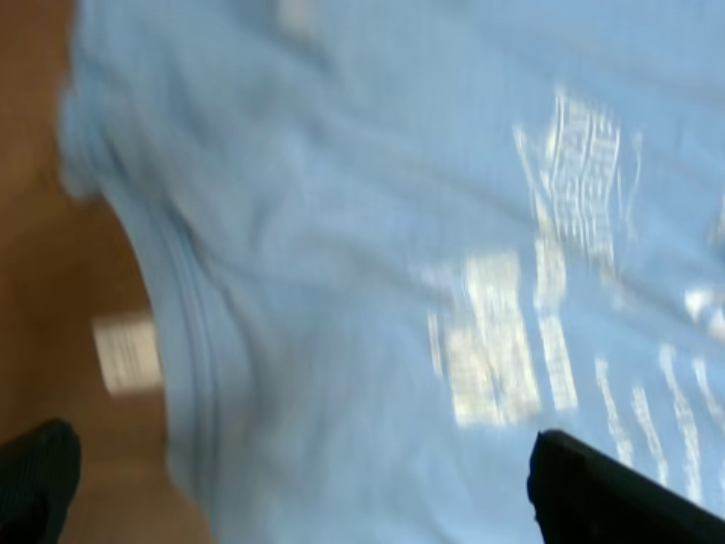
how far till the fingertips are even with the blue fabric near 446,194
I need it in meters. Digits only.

0.15

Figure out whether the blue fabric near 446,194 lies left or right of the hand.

right

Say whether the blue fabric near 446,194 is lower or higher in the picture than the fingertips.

higher

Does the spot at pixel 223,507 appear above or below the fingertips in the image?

below

